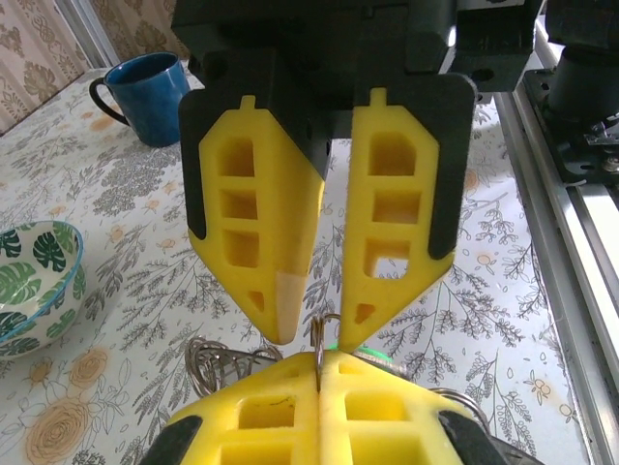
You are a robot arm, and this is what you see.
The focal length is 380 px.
Is the blue mug located at (147, 84) within a radius of 10 inches around the gripper fingertips?
A. Yes
B. No
B

How far does the green-patterned bowl located at (42, 271) sit from the gripper fingertips?
A. 12.8 inches
B. 21.4 inches
C. 59.5 inches
D. 35.7 inches
A

